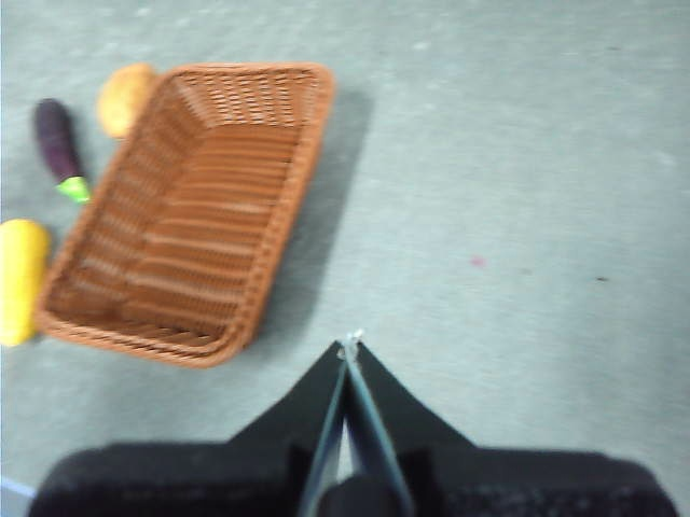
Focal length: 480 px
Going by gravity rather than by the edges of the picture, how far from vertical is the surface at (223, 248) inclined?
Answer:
approx. 88°
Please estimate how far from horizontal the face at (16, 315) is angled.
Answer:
approx. 44°
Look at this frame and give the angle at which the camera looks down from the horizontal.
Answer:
approx. 60°
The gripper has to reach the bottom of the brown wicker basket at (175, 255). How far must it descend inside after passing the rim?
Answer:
approx. 6 cm
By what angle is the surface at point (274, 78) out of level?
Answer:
approx. 76°
